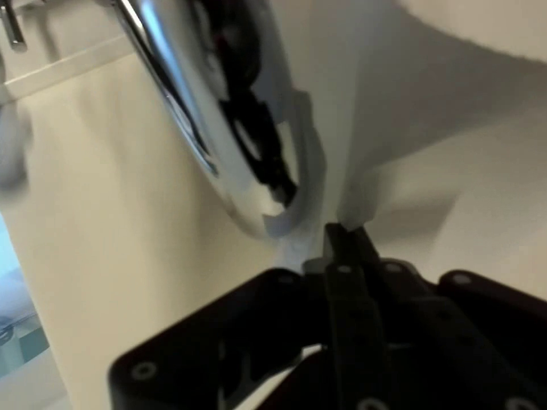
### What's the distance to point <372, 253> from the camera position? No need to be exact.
approx. 14 centimetres

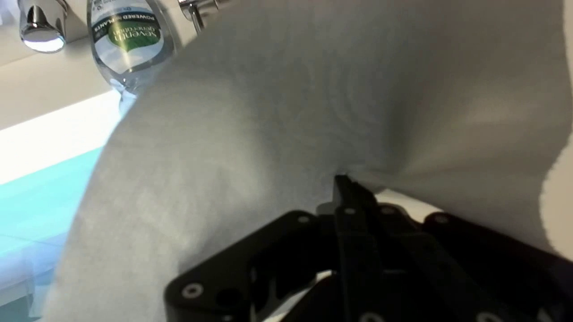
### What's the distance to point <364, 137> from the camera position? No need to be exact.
approx. 17 centimetres

